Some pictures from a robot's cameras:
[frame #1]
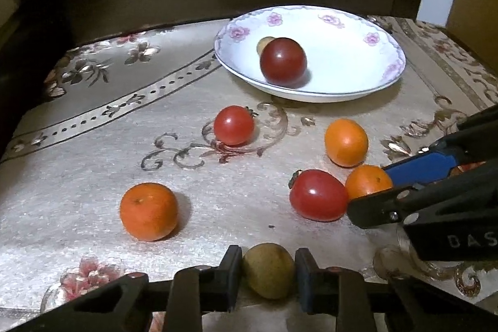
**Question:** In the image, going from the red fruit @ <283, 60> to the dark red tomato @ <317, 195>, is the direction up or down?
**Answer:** Down

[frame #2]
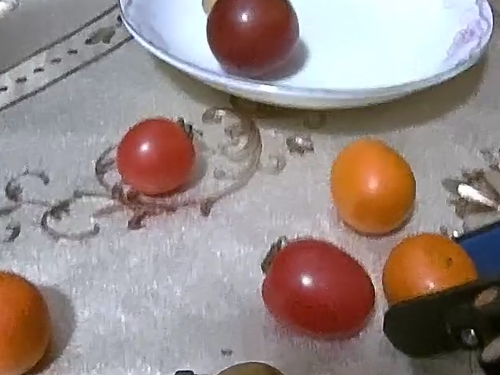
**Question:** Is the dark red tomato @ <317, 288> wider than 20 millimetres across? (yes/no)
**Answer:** Yes

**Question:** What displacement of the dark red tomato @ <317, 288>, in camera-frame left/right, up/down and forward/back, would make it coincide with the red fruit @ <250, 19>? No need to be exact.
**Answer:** Left: 20 millimetres; up: 105 millimetres; forward: 60 millimetres

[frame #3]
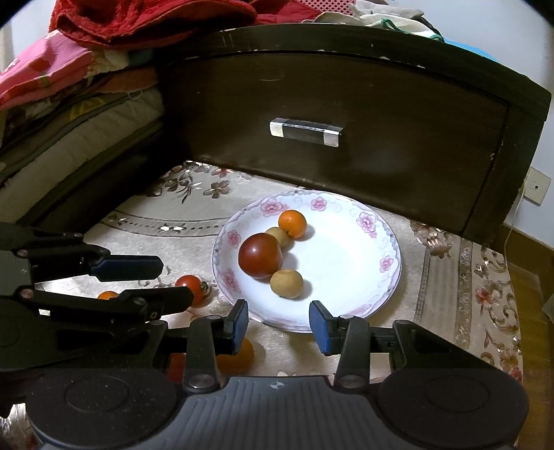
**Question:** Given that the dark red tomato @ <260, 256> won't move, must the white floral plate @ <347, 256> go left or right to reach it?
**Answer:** Left

